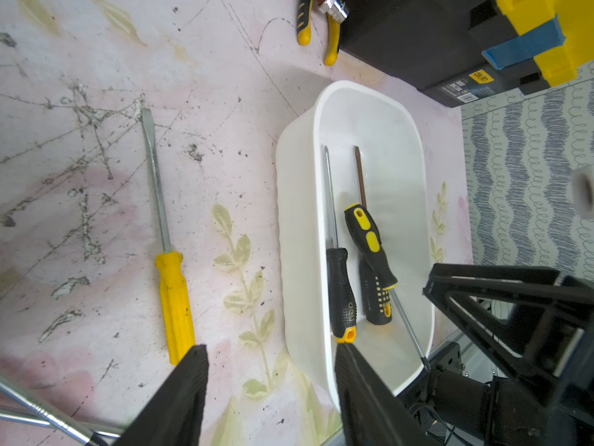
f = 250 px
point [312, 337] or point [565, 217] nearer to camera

point [312, 337]

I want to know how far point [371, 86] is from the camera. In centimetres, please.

34.5

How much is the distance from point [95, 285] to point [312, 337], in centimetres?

14.7

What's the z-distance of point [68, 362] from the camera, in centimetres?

13.1

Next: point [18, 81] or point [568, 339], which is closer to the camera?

point [18, 81]

